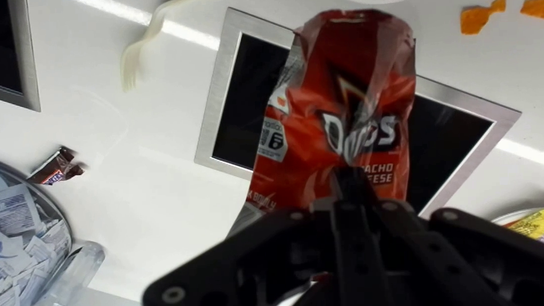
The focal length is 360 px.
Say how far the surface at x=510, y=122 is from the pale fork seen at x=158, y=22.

339 millimeters

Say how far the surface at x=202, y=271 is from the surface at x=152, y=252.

501 millimeters

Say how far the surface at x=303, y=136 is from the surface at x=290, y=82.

25 millimeters

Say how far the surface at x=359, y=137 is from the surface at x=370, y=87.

22 millimeters

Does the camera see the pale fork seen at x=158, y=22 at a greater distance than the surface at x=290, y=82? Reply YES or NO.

YES

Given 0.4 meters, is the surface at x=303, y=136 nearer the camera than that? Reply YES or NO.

YES

